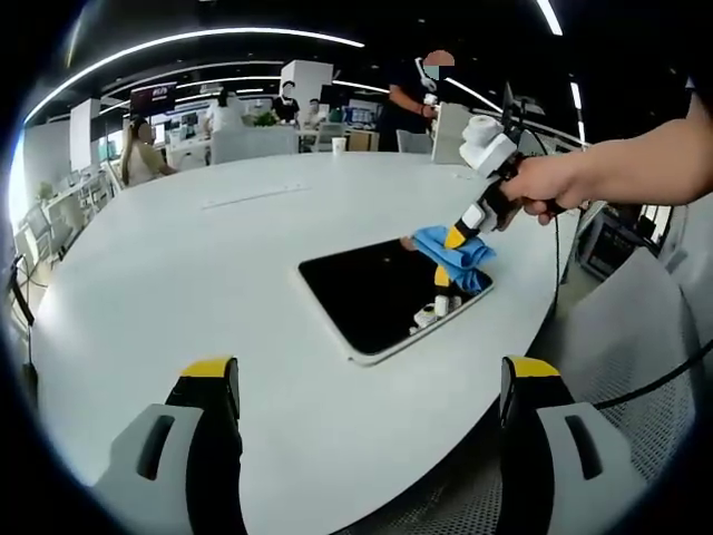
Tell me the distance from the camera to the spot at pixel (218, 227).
42.8 centimeters.
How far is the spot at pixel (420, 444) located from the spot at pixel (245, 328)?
20.4 centimeters.
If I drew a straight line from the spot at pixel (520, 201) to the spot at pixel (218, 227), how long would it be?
54.7 centimeters.
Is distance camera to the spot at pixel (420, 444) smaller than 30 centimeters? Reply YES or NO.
YES.
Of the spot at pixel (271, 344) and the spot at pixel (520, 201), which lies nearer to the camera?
The spot at pixel (271, 344).
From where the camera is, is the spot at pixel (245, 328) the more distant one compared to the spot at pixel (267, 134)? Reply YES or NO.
NO.
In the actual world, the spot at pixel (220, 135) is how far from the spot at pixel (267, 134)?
30.9 centimeters.
